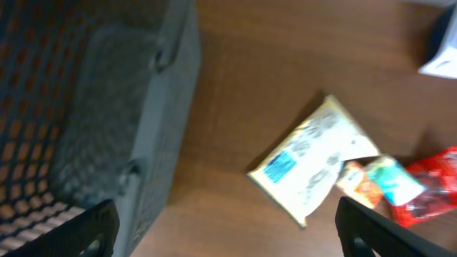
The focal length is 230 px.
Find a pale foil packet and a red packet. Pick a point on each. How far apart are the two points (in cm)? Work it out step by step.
Pale foil packet: pixel (295, 174), depth: about 42.0 cm
Red packet: pixel (433, 170), depth: about 40.6 cm
Gap in the image plane: about 24.2 cm
Depth gap = 42.0 - 40.6 = 1.4 cm
Total distance = sqrt(gap in the image plane^2 + depth gap^2) = sqrt(24.2^2 + 1.4^2) = 24.2 cm
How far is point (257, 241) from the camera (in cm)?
43.9
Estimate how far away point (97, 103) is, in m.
0.45
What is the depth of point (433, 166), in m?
0.41
